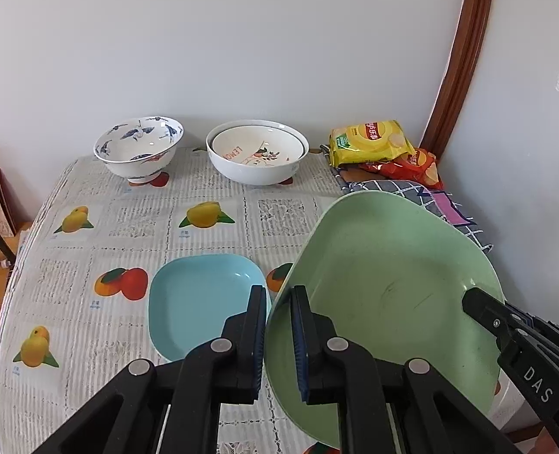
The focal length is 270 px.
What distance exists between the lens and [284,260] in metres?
0.39

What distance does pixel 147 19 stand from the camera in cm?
35.9

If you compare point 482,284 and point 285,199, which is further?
point 285,199

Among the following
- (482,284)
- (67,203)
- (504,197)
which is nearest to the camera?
(482,284)

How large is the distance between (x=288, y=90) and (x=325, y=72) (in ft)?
0.32

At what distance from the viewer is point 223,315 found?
0.31 m

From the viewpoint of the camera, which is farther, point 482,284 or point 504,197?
point 504,197

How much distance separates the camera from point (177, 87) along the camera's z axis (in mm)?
482

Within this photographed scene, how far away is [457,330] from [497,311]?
3.2 cm

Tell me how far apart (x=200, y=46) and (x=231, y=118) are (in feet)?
0.61

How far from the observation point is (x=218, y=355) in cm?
7.1

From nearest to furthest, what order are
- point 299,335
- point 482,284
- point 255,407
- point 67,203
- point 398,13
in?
point 299,335
point 482,284
point 255,407
point 67,203
point 398,13

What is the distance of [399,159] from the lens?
0.55 metres

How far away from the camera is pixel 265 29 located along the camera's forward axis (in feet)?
1.43

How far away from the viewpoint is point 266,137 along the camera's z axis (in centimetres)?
56.0

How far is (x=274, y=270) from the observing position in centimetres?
37.1

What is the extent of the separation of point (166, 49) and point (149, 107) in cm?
13.6

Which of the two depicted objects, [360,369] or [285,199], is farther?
[285,199]

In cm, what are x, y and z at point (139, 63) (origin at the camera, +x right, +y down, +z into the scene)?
(-29.0, -34.1, 42.1)

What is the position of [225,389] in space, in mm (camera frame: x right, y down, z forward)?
(-15, 47, 65)

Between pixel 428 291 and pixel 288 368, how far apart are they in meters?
0.10

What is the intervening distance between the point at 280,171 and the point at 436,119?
0.54 m

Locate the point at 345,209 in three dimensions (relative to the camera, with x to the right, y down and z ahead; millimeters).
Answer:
(39, -10, 155)
